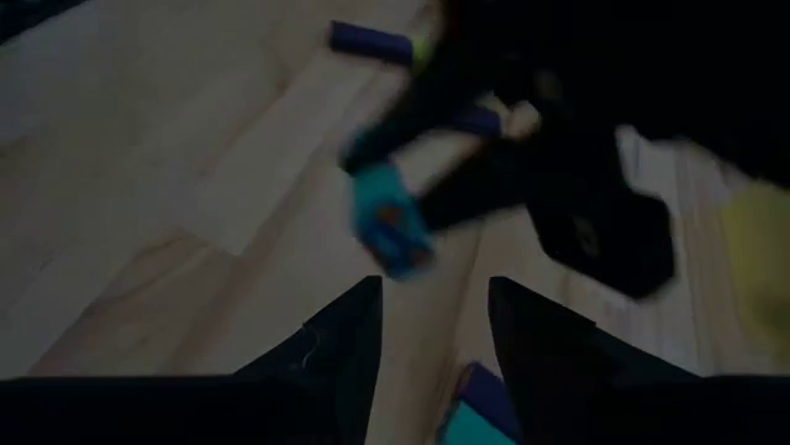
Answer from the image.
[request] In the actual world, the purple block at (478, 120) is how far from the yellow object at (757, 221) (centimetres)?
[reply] around 30.0 cm
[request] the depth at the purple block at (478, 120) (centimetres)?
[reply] around 35.8 cm
